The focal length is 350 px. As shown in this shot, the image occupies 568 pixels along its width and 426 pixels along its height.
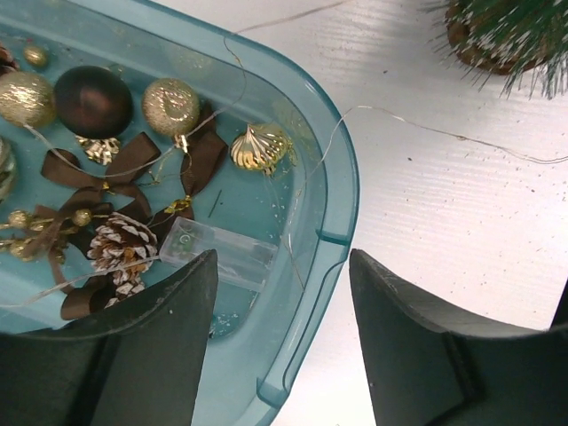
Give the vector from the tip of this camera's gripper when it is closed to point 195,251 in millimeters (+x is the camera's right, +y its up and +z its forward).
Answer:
(-61, -7, 89)

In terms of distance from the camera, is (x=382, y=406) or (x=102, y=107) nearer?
(x=382, y=406)

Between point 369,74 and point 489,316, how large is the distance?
20.0 centimetres

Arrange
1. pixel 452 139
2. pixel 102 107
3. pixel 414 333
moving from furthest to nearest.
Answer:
pixel 452 139
pixel 102 107
pixel 414 333

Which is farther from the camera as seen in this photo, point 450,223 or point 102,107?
point 450,223

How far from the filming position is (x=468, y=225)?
0.820 feet

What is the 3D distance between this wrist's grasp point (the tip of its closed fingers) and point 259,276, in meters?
0.093

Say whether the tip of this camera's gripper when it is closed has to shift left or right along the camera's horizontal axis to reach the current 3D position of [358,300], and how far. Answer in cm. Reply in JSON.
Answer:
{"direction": "right", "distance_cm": 2.9}

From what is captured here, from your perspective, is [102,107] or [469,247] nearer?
[102,107]

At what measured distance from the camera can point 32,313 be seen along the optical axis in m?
0.273

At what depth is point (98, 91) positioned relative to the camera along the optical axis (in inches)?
8.53

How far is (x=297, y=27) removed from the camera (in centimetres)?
23.6

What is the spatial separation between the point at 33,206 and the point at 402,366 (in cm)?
29.4

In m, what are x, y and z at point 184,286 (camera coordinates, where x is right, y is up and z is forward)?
(-0.031, -0.021, 0.103)

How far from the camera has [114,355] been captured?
6.2 centimetres

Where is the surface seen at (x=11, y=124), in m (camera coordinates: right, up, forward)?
(-0.207, 0.068, 0.258)

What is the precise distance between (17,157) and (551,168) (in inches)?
15.35

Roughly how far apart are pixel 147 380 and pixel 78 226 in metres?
0.214

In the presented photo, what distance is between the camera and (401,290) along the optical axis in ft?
0.320

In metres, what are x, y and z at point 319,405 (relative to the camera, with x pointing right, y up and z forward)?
(0.027, -0.157, 0.285)

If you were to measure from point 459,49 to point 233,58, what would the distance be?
0.517 ft

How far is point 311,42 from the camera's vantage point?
23.7 centimetres

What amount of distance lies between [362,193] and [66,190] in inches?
8.83

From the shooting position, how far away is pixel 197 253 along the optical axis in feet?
0.782

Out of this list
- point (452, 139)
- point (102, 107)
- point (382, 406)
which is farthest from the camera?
point (452, 139)

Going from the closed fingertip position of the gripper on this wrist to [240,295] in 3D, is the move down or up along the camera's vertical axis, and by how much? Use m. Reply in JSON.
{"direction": "down", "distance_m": 0.045}

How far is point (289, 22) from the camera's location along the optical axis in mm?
236
